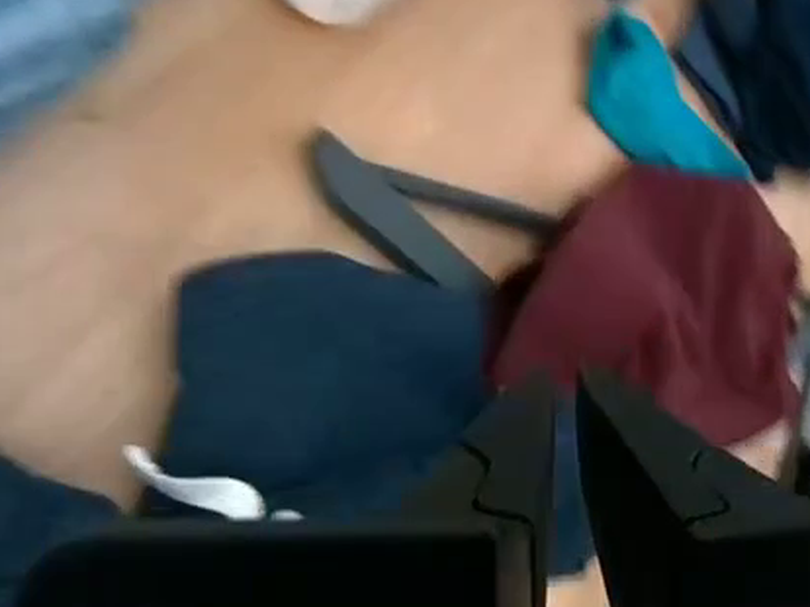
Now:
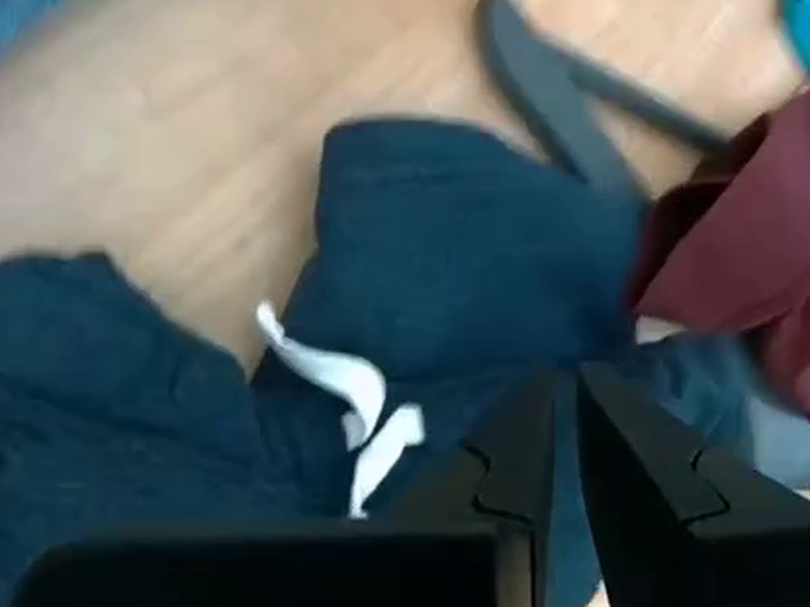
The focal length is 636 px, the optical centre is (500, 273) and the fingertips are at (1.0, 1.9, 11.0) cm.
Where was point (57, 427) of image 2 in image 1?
out of view
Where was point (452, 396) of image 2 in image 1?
[329, 495]
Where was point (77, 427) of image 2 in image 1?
out of view
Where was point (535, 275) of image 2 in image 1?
[395, 370]
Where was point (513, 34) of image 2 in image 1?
[344, 166]
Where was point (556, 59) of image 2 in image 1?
[386, 180]
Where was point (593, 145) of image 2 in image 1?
[432, 248]
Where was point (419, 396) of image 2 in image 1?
[295, 502]
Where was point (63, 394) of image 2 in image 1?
out of view
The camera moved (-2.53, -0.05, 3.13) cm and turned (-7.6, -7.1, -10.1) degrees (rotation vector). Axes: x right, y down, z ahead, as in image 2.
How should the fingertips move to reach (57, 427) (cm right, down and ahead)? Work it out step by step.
In image 1: out of view, so can't triangulate
Depth ≈ 11.2 cm
Right of the camera = (x − centre x) × depth ÷ focal length = (57 − 500) × 11.2 ÷ 636 = -7.8 cm
Down from the camera = (y − centre y) × depth ÷ focal length = (427 − 273) × 11.2 ÷ 636 = 2.7 cm
Offset = (right, down, depth) − fingertips = (-7.8, 2.7, 11.2) − (1.0, 1.9, 11.0) = (-8.8, 0.8, 0.2) cm
Would closing now pinch that exact spot? no
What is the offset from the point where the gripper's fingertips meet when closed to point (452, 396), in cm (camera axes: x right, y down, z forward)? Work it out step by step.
In image 1: (329, 495)
Lens distortion: small
With the camera's turn undone = (329, 495) rotated by (7.6, 7.1, 10.1) degrees = (388, 375)
Parallax in x = 388 − 452 = -64 px
Pixels from centre = 388 − 500 = -112 px
Depth = (focal length × move right − pixels from centre × move ahead) ÷ parallax = (636 × (-2.53) − (-112) × 3.13) ÷ (-64) = (-1609.08 − (-350.56)) ÷ (-64) = -1258.52 ÷ (-64) = 19.7 cm
Right of the camera = (x − centre x) × depth ÷ focal length = (452 − 500) × 19.7 ÷ 636 = -1.5 cm
Down from the camera = (y − centre y) × depth ÷ focal length = (396 − 273) × 19.7 ÷ 636 = 3.8 cm
Offset = (right, down, depth) − fingertips = (-1.5, 3.8, 19.7) − (1.0, 1.9, 11.0) = (-2.5, 1.9, 8.7) cm
Would closing now pinch that exact spot? no
